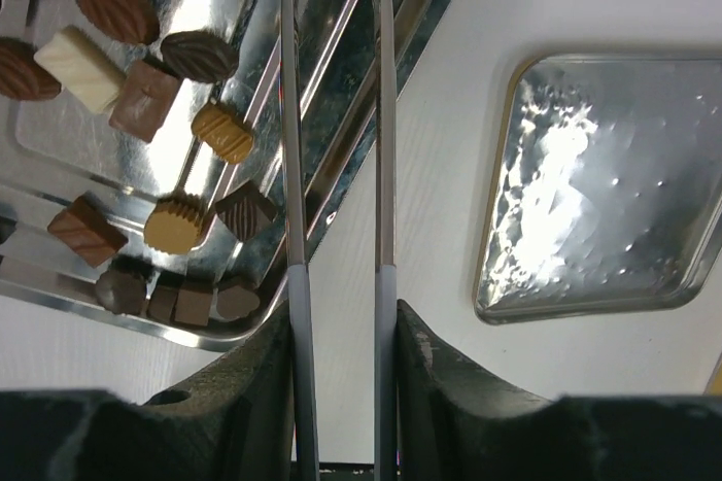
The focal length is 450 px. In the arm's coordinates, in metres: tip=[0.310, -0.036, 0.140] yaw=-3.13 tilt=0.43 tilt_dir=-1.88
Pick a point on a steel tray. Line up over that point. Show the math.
Steel tray: at (640, 133)
Where the gripper would land: (316, 183)
Offset right in the picture: about 0.204 m
Offset up in the picture: about 0.021 m
Picture right, in the arm's axes = (cos(yaw), sin(yaw)) = (cos(-3.13), sin(-3.13)) = (-1.000, -0.012)
Picture up, in the arm's axes = (-sin(yaw), cos(yaw)) = (0.012, -1.000)
Move = offset right * picture right + offset up * picture up = 0.204 * (-1.000, -0.012) + 0.021 * (0.012, -1.000) = (-0.204, -0.023) m
Goal = tip + move = (0.310, -0.036) + (-0.204, -0.023) = (0.106, -0.059) m
Length of the move = sqrt((-0.204)^2 + (-0.023)^2) = 0.205 m
Lined up before moving (within 0.02 m)? 0.205 >= 0.02, so no
